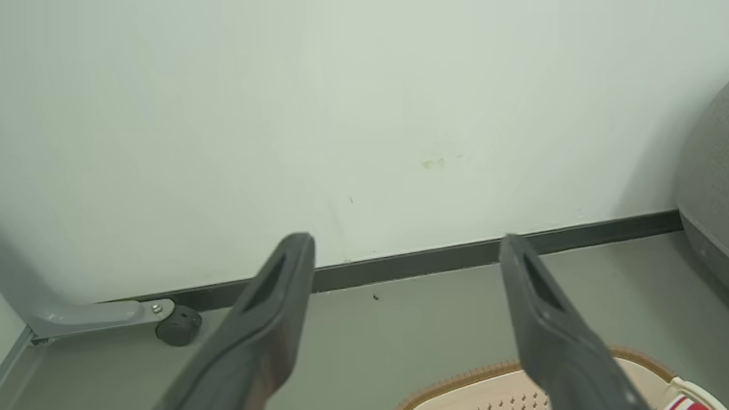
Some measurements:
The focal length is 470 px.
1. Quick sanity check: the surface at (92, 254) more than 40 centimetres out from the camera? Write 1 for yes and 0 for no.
1
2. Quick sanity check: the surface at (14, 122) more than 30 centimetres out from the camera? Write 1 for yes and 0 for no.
1
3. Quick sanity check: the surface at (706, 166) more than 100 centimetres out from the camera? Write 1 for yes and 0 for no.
0
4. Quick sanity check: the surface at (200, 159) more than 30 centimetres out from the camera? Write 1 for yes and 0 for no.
1
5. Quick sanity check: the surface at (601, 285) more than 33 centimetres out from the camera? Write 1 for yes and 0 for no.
1
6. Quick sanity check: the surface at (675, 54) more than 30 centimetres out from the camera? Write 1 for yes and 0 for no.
1
